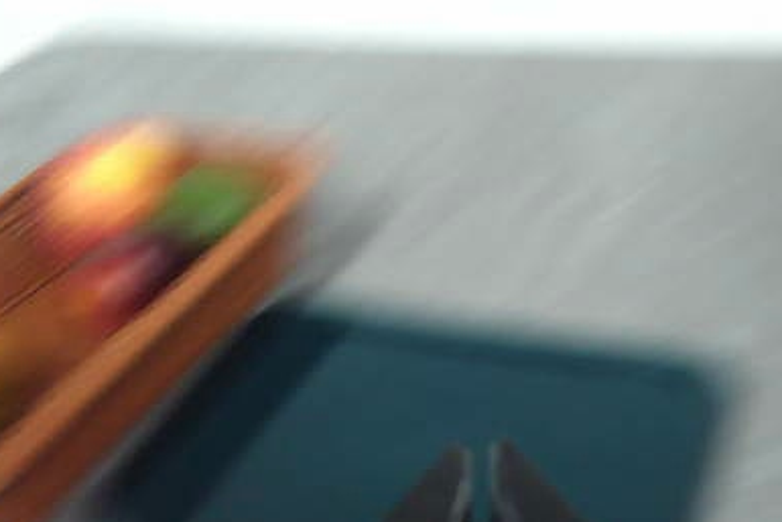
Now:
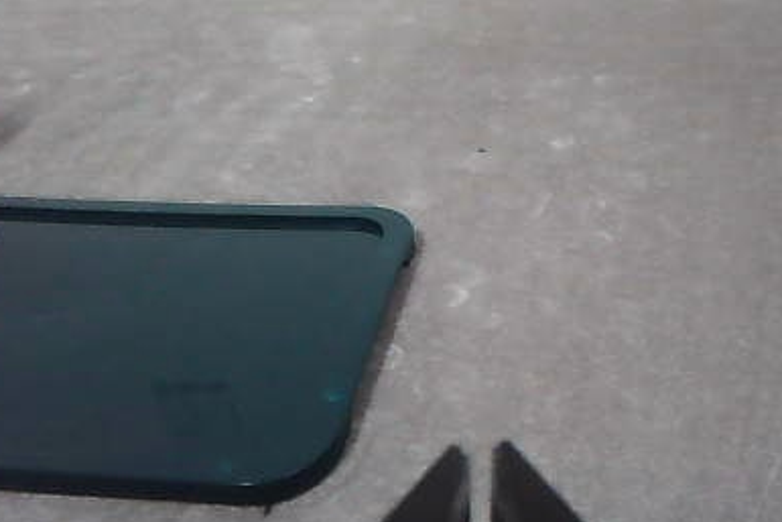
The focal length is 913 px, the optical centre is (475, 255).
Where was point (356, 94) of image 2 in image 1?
[667, 201]
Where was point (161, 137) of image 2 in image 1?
[492, 246]
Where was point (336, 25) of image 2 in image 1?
[643, 108]
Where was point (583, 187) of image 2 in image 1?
out of view
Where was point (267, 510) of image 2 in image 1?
out of view
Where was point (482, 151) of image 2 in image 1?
out of view
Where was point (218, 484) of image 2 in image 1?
out of view
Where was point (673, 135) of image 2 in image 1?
out of view
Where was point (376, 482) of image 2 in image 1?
out of view
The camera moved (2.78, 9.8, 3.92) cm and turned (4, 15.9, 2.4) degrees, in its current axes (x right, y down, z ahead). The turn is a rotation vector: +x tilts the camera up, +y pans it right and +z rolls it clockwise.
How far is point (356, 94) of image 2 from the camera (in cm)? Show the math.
In image 1: (667, 201)
Lens distortion: small
Corrected for the turn = (667, 201) rotated by (-4, -15.9, -2.4) degrees = (410, 263)
Parallax in y = 263 - 94 = 169 px
Pixels from centre = 263 - 255 = 8 px
Depth = (focal length × move down - pixels from centre × move ahead) / parallax = (913 × 9.8 - 8 × 3.92) / 169 = (8947.4 - 31.36) / 169 = 8916.04 / 169 = 52.8 cm
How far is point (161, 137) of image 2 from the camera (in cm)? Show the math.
In image 1: (492, 246)
Lens distortion: small
Corrected for the turn = (492, 246) rotated by (-4, -15.9, -2.4) degrees = (234, 316)
Parallax in y = 316 - 137 = 179 px
Pixels from centre = 316 - 255 = 61 px
Depth = (focal length × move down - pixels from centre × move ahead) / parallax = (913 × 9.8 - 61 × 3.92) / 179 = (8947.4 - 239.12) / 179 = 8708.28 / 179 = 48.6 cm
